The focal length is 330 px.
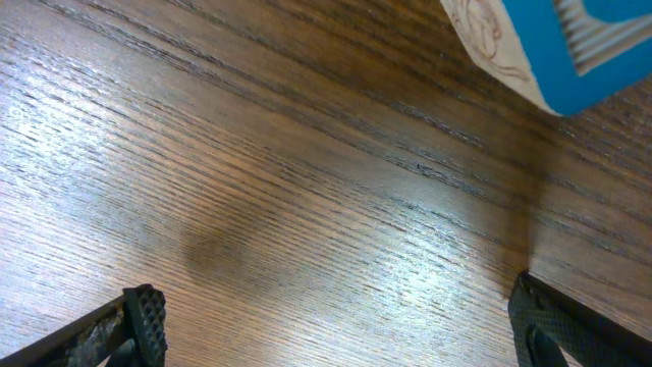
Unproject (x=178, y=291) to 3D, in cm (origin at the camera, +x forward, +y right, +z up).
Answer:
(10.8, -4.8, -3.5)

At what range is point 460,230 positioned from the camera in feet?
0.29

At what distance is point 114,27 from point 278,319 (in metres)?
0.09

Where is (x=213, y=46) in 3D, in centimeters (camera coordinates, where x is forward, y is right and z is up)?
(6.8, -2.3, 2.8)

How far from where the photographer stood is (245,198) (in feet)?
0.28

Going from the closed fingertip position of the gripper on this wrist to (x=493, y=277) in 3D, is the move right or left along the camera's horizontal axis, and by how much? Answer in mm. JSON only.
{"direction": "right", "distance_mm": 50}

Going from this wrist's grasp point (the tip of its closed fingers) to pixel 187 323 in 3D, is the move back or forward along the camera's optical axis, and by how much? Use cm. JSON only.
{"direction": "forward", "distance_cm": 2.1}

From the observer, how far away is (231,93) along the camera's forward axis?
0.238 feet

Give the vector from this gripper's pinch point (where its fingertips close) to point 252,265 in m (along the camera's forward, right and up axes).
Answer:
(0.004, -0.021, 0.009)

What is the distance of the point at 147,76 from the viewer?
0.07 metres

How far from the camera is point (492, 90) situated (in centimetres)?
6.8

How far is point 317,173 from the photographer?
0.268ft

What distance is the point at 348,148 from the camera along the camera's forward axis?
0.08 metres

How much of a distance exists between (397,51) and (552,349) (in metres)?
0.07

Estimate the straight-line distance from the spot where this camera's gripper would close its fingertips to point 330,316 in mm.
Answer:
18

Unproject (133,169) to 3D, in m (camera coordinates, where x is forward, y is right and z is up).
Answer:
(0.084, -0.050, 0.004)

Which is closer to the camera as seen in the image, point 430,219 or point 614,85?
point 614,85

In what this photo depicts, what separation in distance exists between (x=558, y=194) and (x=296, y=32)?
0.07 metres

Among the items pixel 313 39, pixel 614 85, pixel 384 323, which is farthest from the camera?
pixel 384 323

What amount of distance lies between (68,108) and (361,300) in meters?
0.09

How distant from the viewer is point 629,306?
3.88 inches

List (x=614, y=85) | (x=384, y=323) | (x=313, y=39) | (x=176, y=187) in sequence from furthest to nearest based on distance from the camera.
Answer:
1. (x=384, y=323)
2. (x=176, y=187)
3. (x=313, y=39)
4. (x=614, y=85)

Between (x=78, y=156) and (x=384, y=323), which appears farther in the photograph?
(x=384, y=323)

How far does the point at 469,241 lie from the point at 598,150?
0.04 m

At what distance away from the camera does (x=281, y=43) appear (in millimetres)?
66

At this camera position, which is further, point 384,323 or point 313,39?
point 384,323

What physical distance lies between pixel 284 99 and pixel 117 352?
0.214 ft
